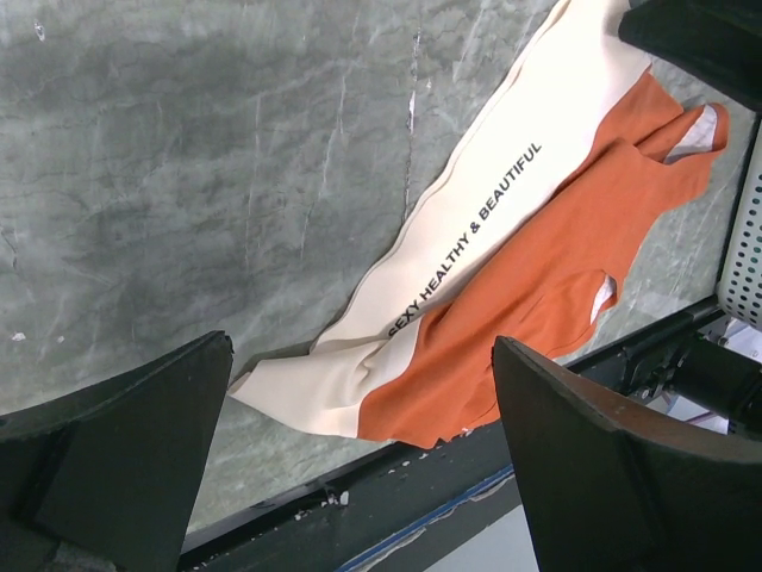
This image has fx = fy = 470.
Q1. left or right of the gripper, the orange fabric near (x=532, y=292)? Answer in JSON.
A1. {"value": "right"}

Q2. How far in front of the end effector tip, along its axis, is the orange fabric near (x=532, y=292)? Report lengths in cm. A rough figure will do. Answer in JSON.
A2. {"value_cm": 9}

